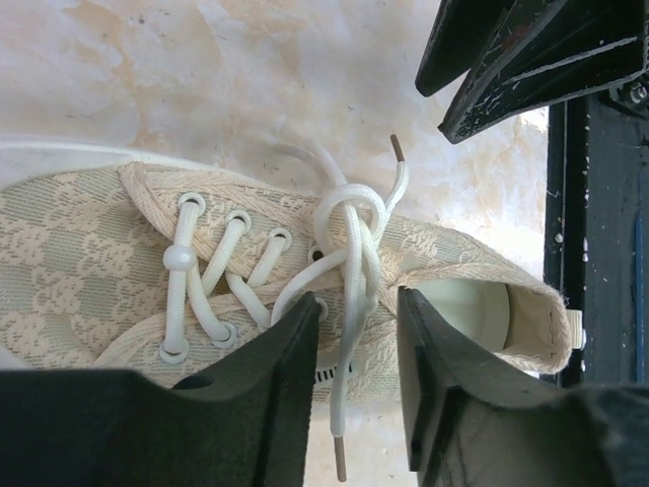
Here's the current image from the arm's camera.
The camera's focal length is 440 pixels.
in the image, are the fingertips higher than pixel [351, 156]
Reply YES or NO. NO
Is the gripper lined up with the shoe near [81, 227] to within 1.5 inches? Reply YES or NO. NO
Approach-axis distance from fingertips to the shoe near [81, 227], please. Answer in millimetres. 11 millimetres
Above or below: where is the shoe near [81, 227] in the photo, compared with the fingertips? above
